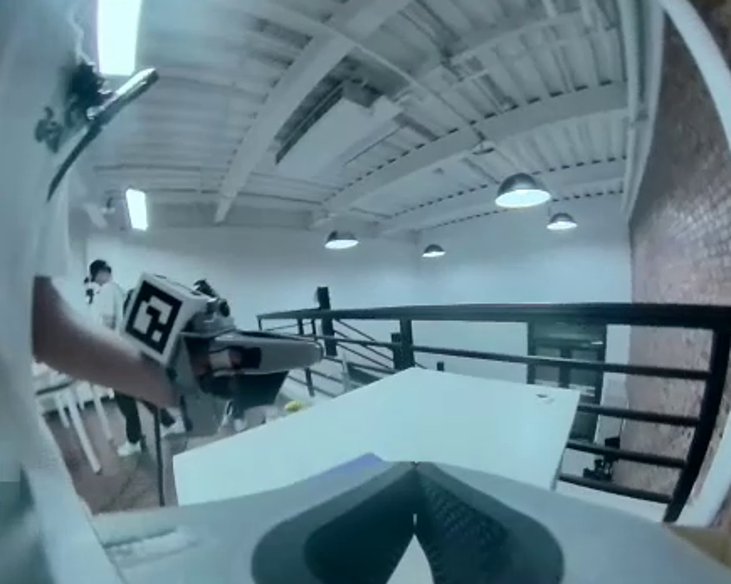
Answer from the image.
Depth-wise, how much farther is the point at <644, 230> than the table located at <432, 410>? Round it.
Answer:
It's 1.7 meters farther away.
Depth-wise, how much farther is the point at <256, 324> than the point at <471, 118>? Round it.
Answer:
It's 2.2 meters farther away.
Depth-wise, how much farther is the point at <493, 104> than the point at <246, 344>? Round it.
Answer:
It's 2.0 meters farther away.
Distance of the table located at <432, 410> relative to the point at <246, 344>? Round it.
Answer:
Somewhere around 0.5 meters.
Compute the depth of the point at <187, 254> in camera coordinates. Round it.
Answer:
Estimated at 4.2 meters.
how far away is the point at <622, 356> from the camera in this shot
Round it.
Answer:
Around 3.7 meters.
